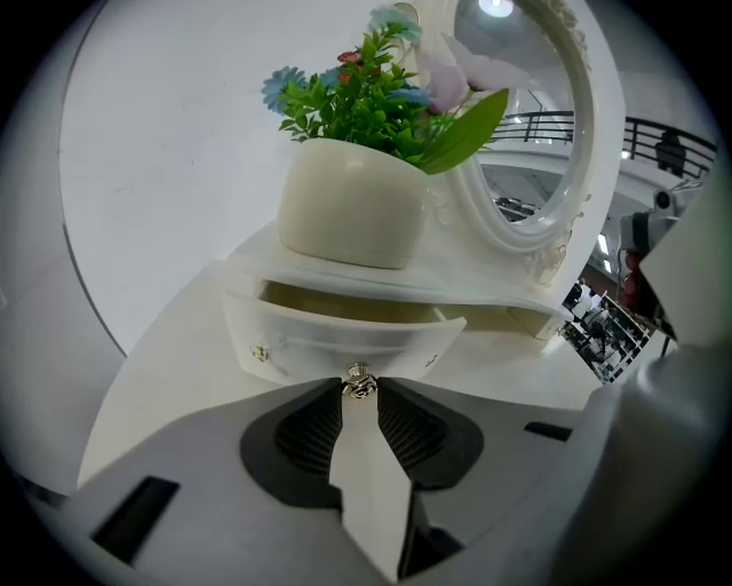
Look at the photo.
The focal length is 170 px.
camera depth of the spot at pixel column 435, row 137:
93 millimetres.
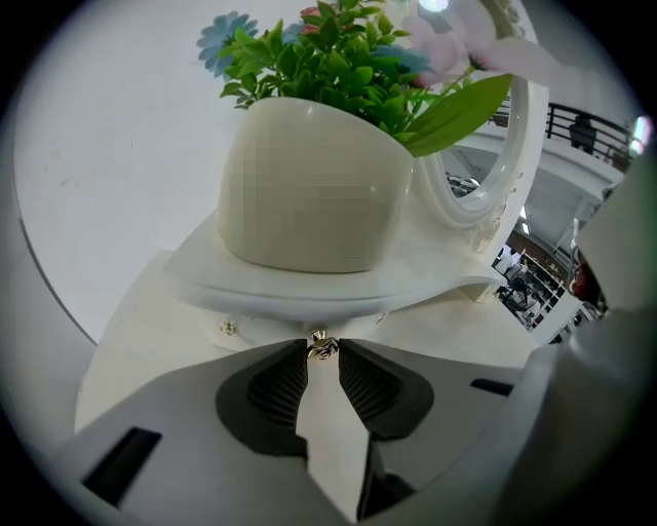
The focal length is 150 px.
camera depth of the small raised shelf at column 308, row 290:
81 millimetres.
